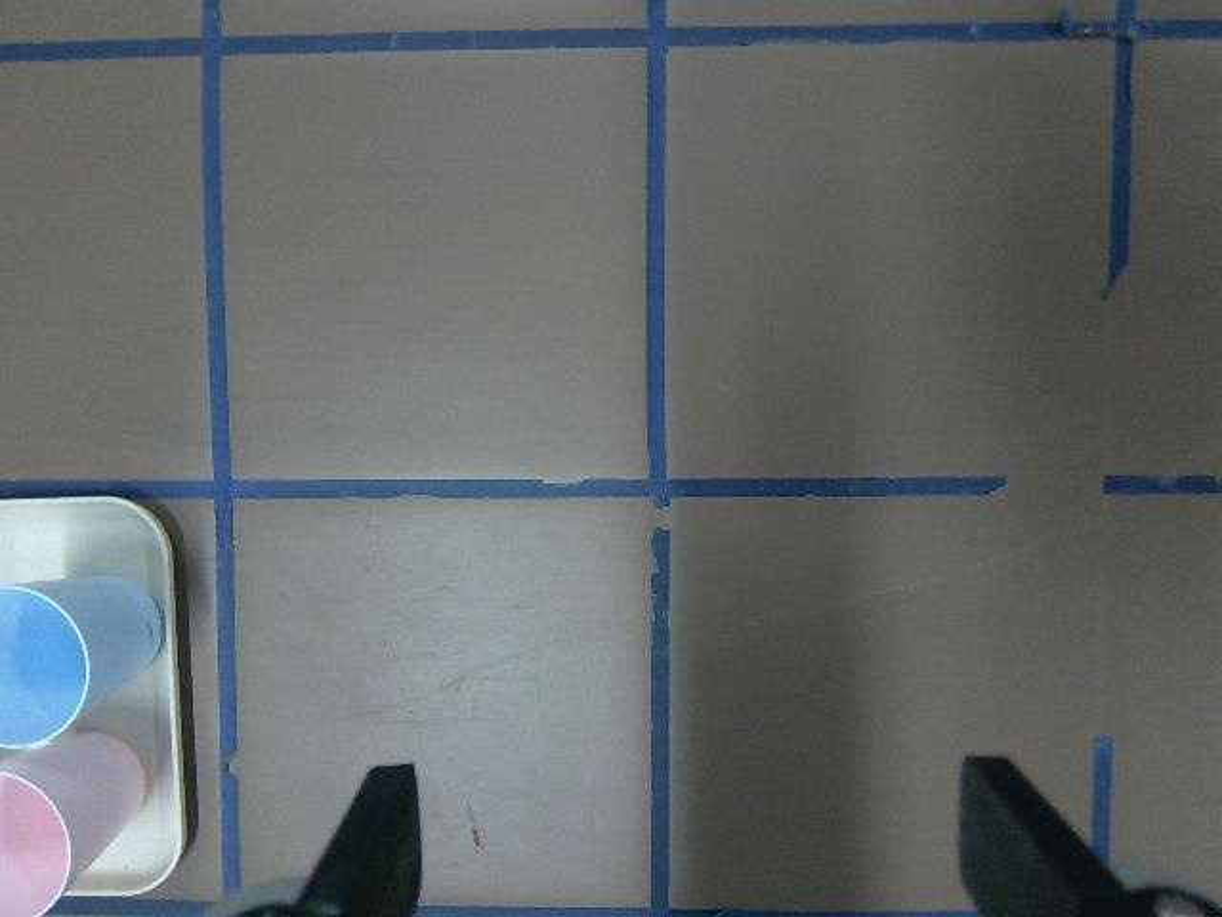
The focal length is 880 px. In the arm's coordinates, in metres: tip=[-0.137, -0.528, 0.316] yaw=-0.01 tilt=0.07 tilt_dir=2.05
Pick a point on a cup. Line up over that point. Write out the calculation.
Cup: pixel (69, 793)
Where the gripper would land: (659, 540)
Gap right in the picture ≈ -0.291 m
Gap up in the picture ≈ -0.114 m
Picture right, in the arm's axes = (cos(yaw), sin(yaw)) = (cos(-0.01), sin(-0.01)) = (1.000, -0.010)
Picture up, in the arm's axes = (-sin(yaw), cos(yaw)) = (0.010, 1.000)
Move = gap right × picture right + gap up × picture up = -0.291 × (1.000, -0.010) + (-0.114) × (0.010, 1.000) = (-0.292, -0.111) m
Target = tip + move = (-0.137, -0.528) + (-0.292, -0.111) = (-0.429, -0.639) m
Length of the move = √((-0.292)² + (-0.111)²) = 0.312 m
Lined up to begin with (within 0.02 m)? 0.312 ≥ 0.02, so no
